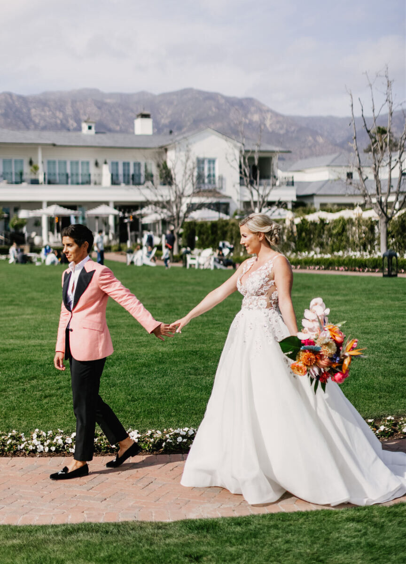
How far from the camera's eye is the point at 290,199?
52.8 metres

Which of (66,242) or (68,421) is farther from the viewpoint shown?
(68,421)

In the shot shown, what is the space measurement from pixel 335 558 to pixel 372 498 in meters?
0.91

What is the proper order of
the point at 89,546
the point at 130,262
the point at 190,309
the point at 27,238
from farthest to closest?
the point at 27,238 → the point at 130,262 → the point at 190,309 → the point at 89,546

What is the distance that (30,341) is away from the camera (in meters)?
10.9

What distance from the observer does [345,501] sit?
14.3 feet

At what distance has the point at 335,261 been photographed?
2588 centimetres

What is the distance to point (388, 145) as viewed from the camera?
2622cm

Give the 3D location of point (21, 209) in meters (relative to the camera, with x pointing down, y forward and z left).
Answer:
(-5.60, 49.38, 13.96)

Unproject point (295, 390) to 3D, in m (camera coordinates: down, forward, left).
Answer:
(0.76, 4.50, -0.65)

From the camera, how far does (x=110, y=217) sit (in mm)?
48406

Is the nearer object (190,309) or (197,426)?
(197,426)

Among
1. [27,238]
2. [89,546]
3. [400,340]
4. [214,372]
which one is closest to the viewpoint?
[89,546]

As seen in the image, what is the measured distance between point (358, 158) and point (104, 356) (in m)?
23.5

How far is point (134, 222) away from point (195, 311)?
4826cm

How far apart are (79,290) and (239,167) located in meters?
38.8

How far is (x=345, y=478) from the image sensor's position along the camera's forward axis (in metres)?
4.45

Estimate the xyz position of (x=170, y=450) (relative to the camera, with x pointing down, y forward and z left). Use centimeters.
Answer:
(152, 575, 29)

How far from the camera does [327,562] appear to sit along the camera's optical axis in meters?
3.54

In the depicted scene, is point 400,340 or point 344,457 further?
point 400,340

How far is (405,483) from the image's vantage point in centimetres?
464

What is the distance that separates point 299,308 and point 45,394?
7329mm

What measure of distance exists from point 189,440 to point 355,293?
37.9 feet
